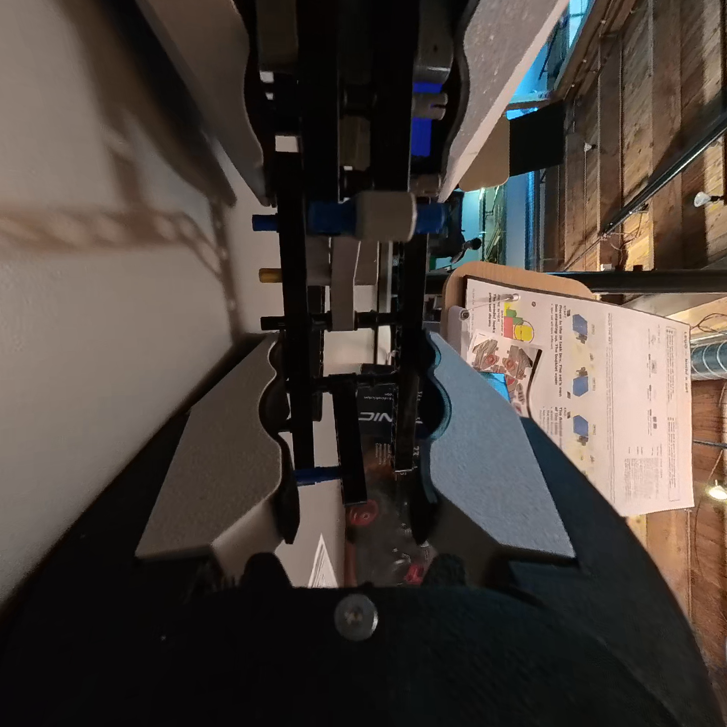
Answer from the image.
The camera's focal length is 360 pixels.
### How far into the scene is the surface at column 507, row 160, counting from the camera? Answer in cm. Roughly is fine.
~175 cm.

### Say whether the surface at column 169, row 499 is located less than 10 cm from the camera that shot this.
Yes.

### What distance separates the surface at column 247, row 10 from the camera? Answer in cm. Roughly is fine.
~7 cm.

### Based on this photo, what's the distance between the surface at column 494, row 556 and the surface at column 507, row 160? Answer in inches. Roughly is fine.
~82 in.

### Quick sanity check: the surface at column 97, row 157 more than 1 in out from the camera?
Yes.

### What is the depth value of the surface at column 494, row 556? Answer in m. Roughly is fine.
~0.06 m.

